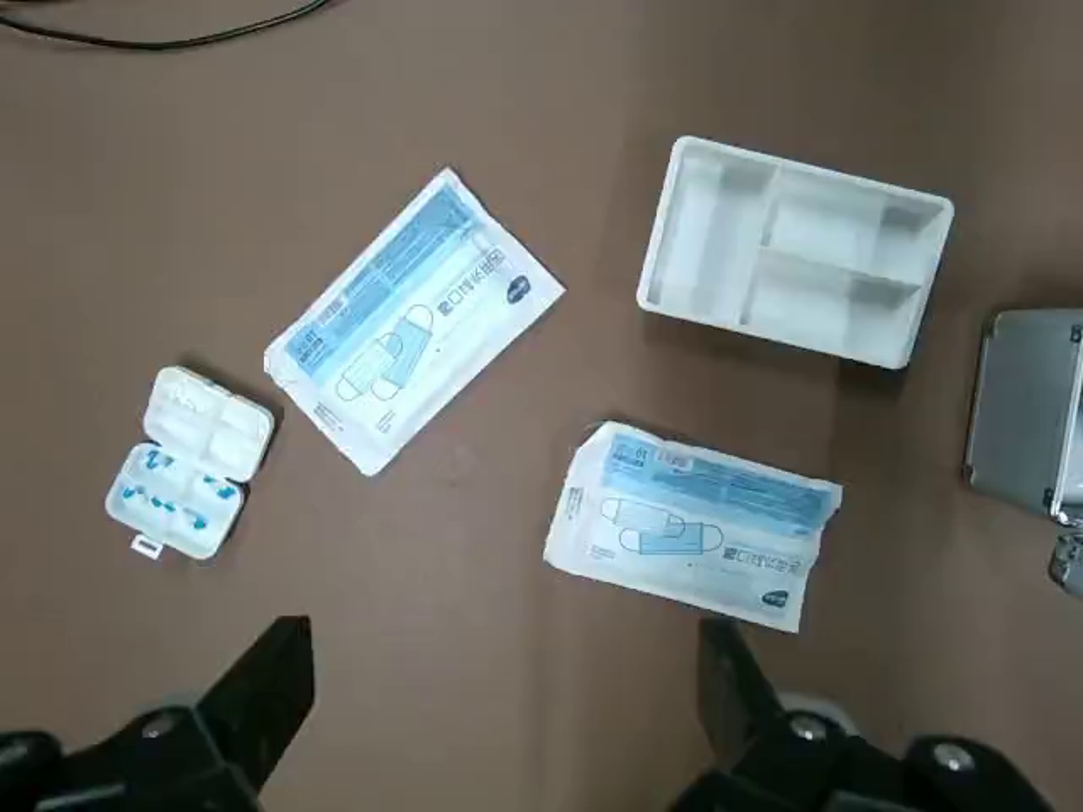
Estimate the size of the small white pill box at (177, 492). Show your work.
True span ≈ 17.5 cm
Opposite edges: (150, 557), (221, 388)
Apparent span = √((221 - 150)² + (557 - 388)²) = 183 px
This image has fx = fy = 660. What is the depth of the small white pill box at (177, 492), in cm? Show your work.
Depth = focal length · true span / apparent span = 660 · 17.5 / 183 = 63.1 cm
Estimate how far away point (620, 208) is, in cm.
57.0
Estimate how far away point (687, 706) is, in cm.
62.5
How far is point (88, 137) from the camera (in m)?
0.574
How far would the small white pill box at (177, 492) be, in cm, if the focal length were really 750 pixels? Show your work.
Depth = focal length · true span / apparent span = 750 · 17.5 / 183 = 71.7 cm
